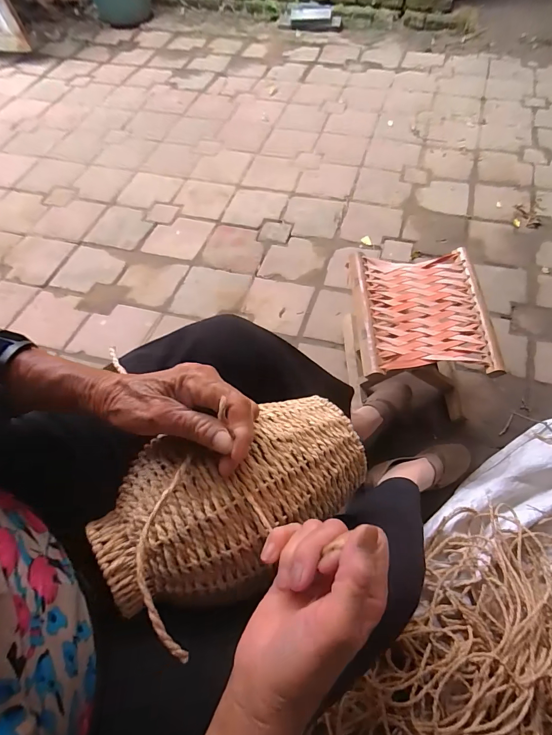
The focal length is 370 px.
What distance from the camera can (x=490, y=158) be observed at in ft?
4.71

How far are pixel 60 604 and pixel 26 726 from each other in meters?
0.07

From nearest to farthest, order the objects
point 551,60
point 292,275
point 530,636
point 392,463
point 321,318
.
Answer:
point 530,636 → point 392,463 → point 321,318 → point 292,275 → point 551,60

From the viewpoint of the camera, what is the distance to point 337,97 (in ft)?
6.08

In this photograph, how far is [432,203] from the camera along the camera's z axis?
4.308 feet

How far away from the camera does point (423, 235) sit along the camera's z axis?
1.21 m

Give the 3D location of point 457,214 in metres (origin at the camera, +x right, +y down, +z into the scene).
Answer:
(0.640, -0.511, 1.279)

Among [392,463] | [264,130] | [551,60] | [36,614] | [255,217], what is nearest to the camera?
[36,614]

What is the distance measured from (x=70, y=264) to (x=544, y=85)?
85.16 inches

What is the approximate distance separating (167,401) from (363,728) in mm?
601

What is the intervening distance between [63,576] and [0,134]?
223.8cm

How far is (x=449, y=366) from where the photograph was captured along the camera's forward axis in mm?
875

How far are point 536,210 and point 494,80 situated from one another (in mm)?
996

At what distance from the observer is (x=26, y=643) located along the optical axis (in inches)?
8.69

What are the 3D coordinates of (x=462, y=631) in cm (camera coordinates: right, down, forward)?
(30.5, 43.3, 49.9)

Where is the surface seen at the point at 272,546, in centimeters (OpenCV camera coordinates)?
(-0.1, 12.4, 23.5)

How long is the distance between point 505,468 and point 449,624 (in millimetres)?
351

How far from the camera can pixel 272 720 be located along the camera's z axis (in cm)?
17.0

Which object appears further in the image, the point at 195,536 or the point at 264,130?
the point at 264,130

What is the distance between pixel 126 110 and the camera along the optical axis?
1.96 metres

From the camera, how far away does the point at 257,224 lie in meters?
1.35

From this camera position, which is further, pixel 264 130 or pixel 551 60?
pixel 551 60

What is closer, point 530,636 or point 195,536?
point 195,536
